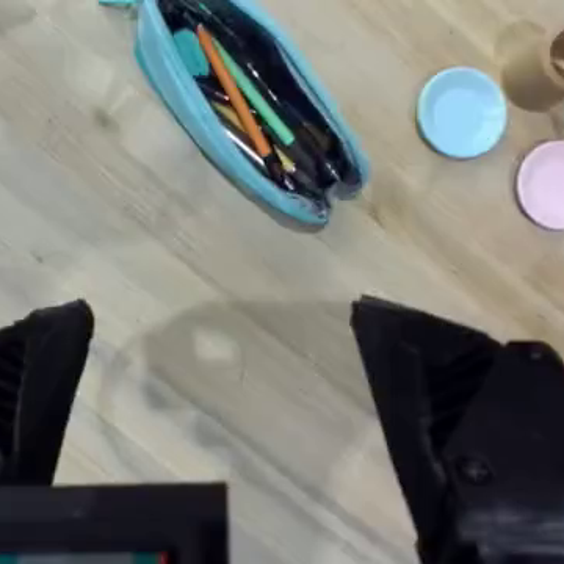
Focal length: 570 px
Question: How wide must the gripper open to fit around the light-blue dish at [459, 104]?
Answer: 7.9 cm

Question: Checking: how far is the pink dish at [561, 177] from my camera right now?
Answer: 51.3 cm

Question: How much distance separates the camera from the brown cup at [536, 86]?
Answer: 48.2 cm

